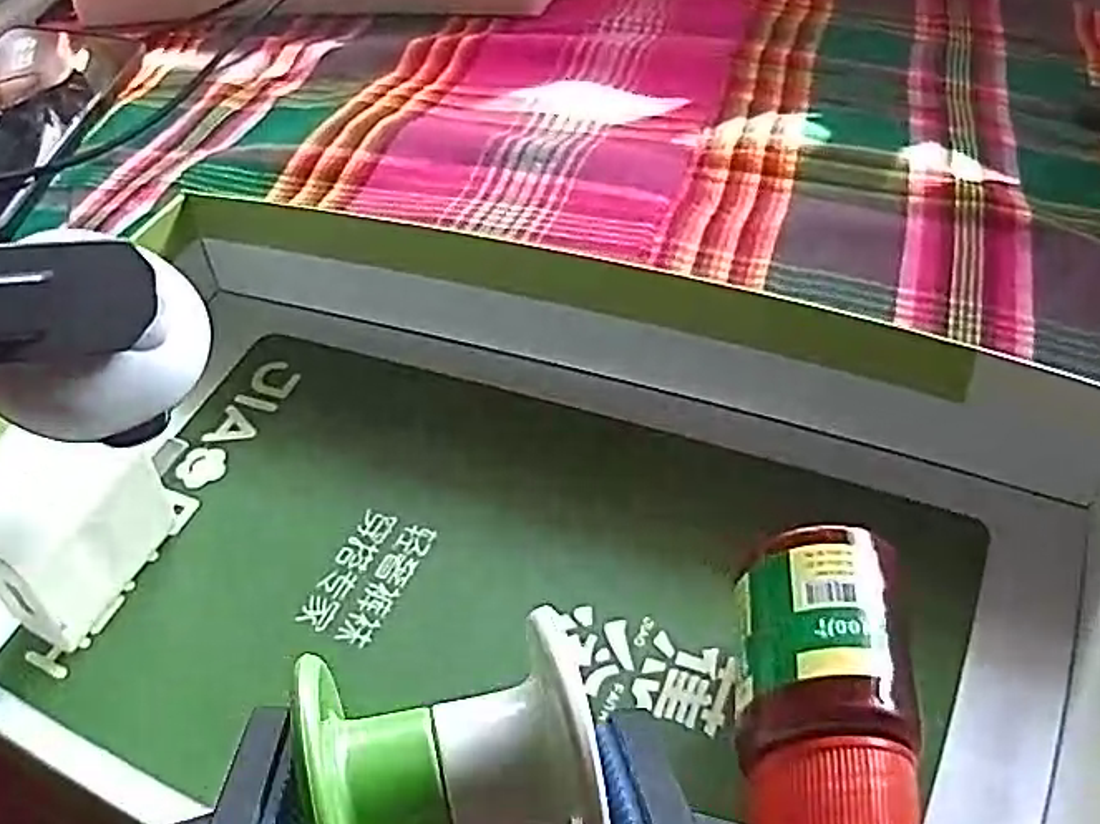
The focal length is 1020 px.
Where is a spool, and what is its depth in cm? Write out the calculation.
Position in the image: (413, 781)
Edge pixels: (306, 799), (594, 747)
Size in pixels = sqrt((594 - 306)^2 + (799 - 747)^2) = 293 px
Physical size ≈ 3.0 cm
Distance from the camera = focal length * physical size / size in pixels = 1020 * 3.0 / 293 = 10.4 cm
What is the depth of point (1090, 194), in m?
0.274
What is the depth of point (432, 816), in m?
0.104
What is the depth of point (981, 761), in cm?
16.3
